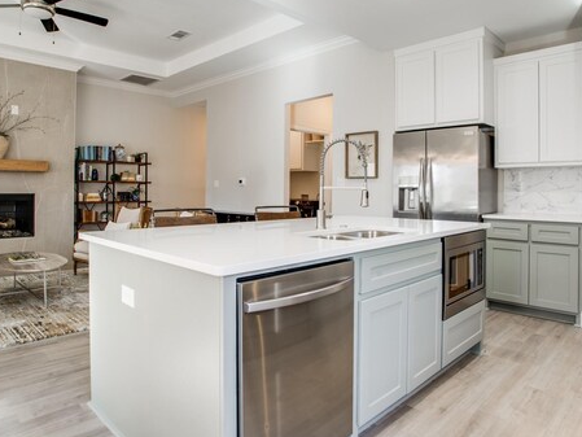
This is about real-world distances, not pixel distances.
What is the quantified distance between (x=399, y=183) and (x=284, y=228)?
2.34m

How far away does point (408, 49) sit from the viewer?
4.28 m

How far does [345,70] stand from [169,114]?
13.4ft

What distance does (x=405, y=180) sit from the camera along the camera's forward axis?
4.33 metres

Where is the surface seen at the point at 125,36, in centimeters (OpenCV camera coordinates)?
(-218, -239, 527)

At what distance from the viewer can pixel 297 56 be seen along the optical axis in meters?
5.35

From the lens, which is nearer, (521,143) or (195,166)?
(521,143)

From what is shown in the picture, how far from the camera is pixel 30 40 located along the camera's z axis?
528cm

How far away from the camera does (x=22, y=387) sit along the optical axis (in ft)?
8.02

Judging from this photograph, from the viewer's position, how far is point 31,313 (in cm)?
377

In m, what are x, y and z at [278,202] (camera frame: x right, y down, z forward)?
(-0.18, -0.23, 5.85)

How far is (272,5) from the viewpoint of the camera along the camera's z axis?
3293mm

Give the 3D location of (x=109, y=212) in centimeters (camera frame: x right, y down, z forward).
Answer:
(-303, -12, 686)

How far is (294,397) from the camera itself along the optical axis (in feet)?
4.99

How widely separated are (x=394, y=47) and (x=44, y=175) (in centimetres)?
498

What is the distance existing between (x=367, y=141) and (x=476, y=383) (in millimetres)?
2890

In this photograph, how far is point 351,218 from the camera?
325 cm

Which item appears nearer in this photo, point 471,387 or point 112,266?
point 112,266

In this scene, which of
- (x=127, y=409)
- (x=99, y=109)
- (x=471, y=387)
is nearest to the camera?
(x=127, y=409)

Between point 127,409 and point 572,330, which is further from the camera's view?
point 572,330

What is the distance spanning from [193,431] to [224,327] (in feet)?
1.44

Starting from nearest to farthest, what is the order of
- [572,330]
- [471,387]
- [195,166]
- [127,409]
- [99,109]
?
[127,409] → [471,387] → [572,330] → [99,109] → [195,166]

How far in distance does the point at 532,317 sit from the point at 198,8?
455cm
